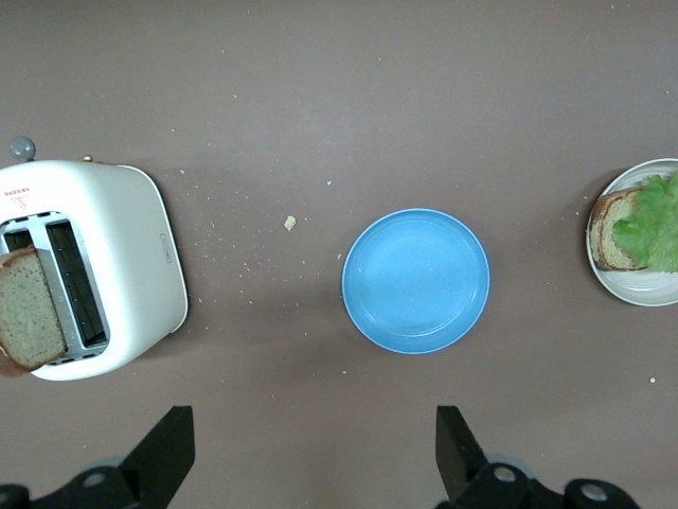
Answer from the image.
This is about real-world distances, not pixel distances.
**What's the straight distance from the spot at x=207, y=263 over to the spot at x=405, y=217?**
The spot at x=207, y=263 and the spot at x=405, y=217 sit about 28 cm from each other.

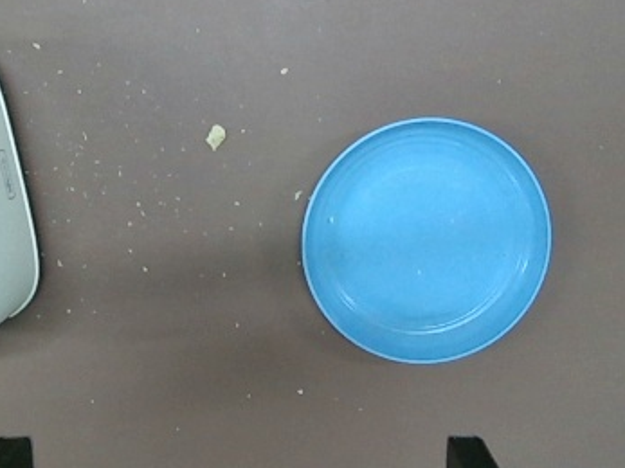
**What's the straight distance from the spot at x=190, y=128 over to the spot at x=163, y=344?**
The spot at x=190, y=128 and the spot at x=163, y=344 sit about 18 cm from each other.

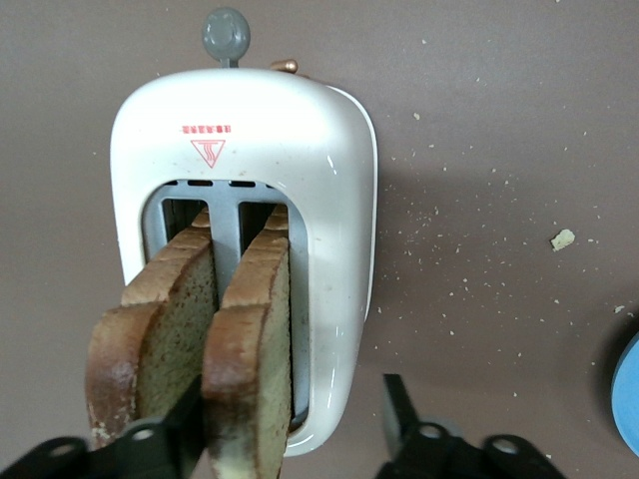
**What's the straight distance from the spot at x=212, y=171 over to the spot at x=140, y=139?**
The spot at x=212, y=171 and the spot at x=140, y=139 sit about 4 cm from each other.

